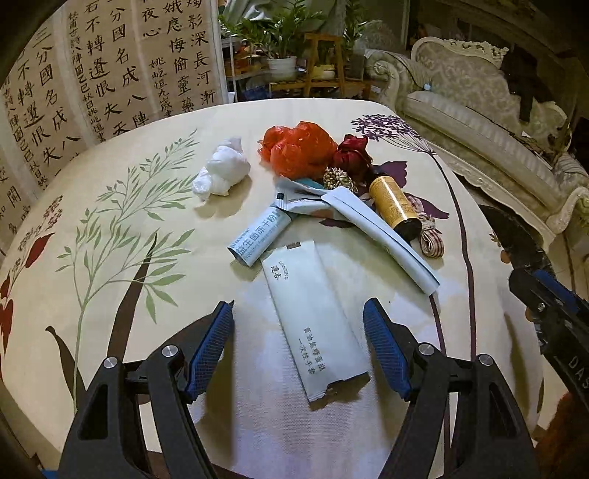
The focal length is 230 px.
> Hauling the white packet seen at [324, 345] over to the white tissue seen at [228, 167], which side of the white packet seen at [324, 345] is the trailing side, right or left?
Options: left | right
right
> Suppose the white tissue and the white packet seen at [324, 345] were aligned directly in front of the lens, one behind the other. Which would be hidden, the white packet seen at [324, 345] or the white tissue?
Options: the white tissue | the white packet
the white tissue
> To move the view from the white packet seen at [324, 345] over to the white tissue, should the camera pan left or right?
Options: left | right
left
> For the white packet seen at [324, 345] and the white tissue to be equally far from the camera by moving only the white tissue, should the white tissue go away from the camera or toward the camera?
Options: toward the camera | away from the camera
toward the camera
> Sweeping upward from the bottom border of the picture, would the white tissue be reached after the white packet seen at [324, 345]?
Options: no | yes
yes
